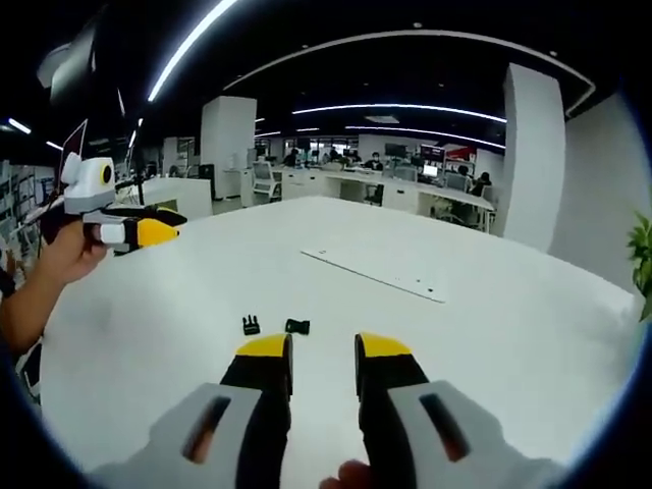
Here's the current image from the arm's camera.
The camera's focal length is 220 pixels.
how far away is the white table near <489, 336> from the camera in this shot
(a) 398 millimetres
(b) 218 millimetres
b
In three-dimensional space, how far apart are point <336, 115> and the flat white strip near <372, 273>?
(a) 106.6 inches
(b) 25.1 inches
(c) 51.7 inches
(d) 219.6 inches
d
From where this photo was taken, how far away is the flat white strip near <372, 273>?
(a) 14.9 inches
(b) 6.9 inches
a
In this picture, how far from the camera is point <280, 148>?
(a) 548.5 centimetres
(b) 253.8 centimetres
a
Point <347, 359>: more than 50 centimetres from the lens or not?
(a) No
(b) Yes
a
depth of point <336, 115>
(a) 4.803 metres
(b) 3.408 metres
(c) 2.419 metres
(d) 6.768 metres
a
